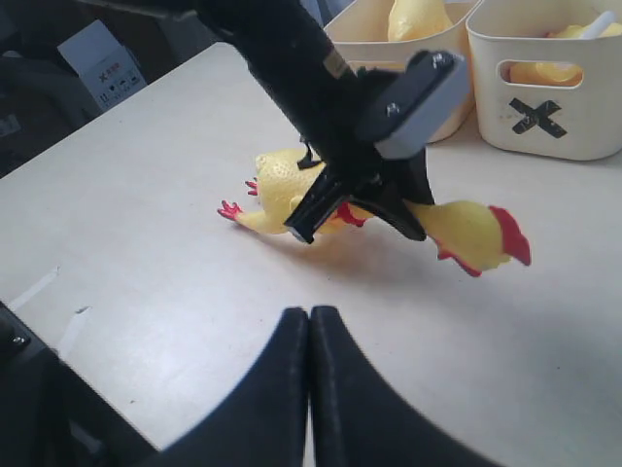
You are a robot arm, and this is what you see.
What's the z-distance of the spot at pixel x=41, y=397 from the camera? Answer in centimeters.
approximately 48.5 cm
what is distance of the spot at pixel x=142, y=315 to the camera
Answer in centimeters.
approximately 51.8 cm
The spot at pixel x=210, y=245 is less than 92 cm from camera, true? (Y/N)
Y
Please compare the spot at pixel x=395, y=343 and the spot at pixel x=214, y=288 and say which is nearer to the camera.
the spot at pixel x=395, y=343
